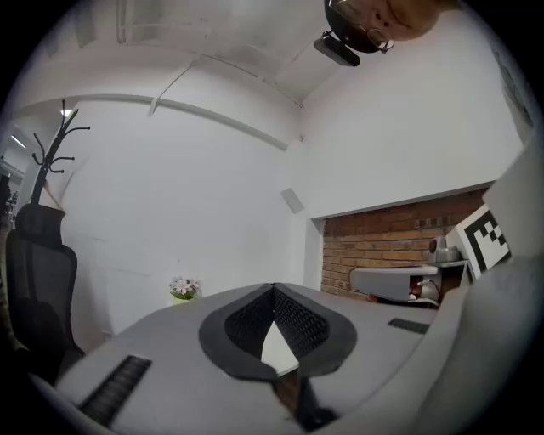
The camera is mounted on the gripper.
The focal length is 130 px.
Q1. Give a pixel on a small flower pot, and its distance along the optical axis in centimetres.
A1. column 183, row 289, 53.0 cm

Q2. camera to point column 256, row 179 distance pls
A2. From the lens, point column 256, row 179 is about 107.0 cm away.

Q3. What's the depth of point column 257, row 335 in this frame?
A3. Point column 257, row 335 has a depth from the camera of 7.5 cm.

